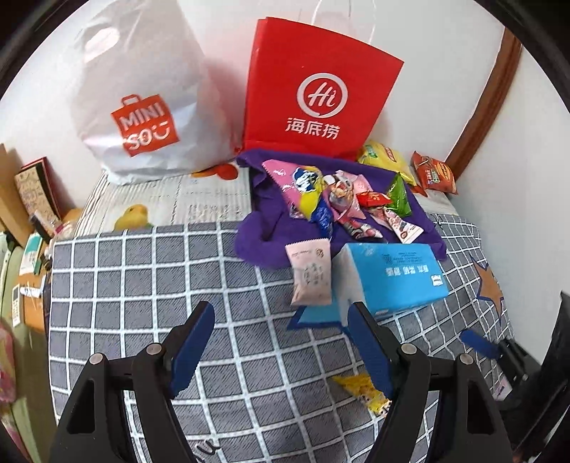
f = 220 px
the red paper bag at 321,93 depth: 280 mm
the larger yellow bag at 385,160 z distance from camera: 433 mm
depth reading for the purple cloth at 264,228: 260 mm
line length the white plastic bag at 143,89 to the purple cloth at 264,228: 244 mm
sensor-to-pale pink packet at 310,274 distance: 234 mm
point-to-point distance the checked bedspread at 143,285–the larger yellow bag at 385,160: 515 mm
